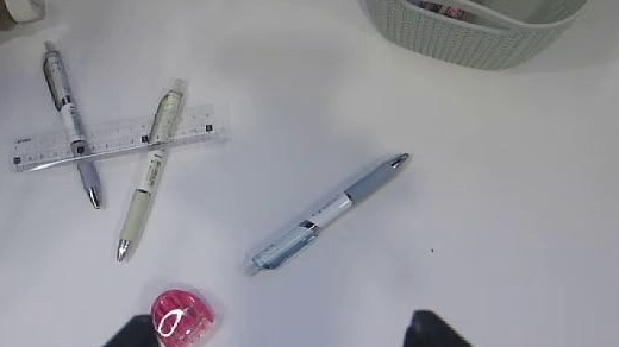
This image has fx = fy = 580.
The estimated depth of the pink pencil sharpener near (x=183, y=321) from the camera is 0.405 metres.
The horizontal offset in the image from the tool tip to the pink pencil sharpener near (x=183, y=321) is 0.061 metres left.
